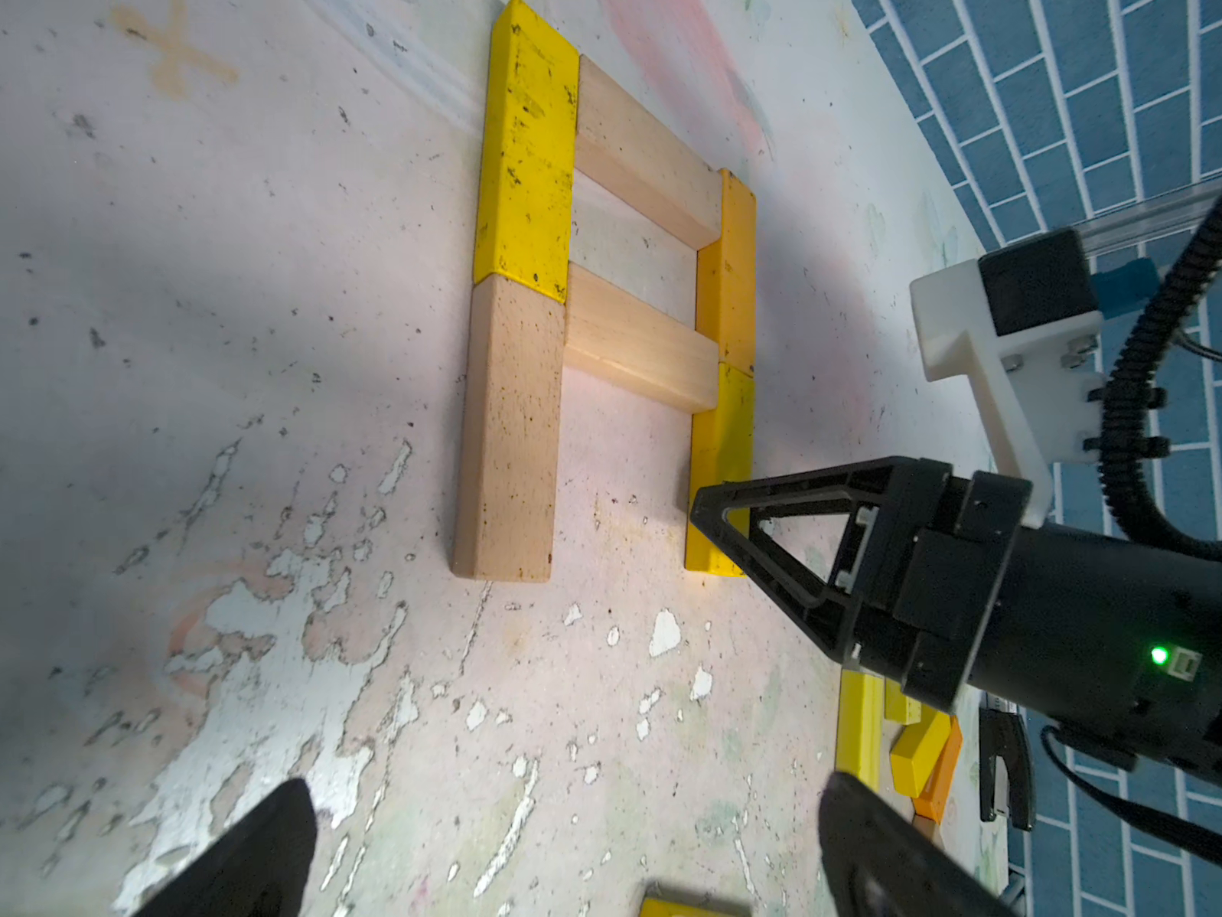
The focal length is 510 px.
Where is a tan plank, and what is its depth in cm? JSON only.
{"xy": [631, 156], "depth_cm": 20.4}
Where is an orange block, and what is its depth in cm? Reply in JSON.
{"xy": [932, 800], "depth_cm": 39.1}
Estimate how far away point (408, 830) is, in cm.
14.7
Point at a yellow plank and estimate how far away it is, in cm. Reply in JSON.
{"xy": [728, 261], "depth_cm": 24.5}
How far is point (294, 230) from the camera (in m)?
0.14
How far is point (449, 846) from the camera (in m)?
0.15
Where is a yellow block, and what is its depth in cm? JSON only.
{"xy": [524, 213], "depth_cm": 16.9}
